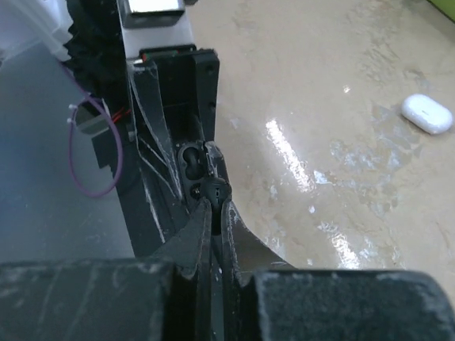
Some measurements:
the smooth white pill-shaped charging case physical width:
39 mm
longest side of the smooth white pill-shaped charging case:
65 mm
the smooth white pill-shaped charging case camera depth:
421 mm
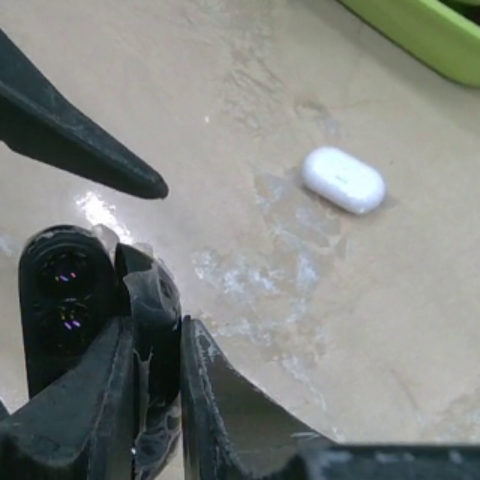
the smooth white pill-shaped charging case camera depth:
455 mm
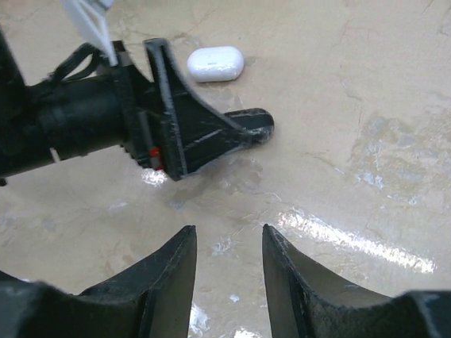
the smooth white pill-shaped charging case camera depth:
350 mm
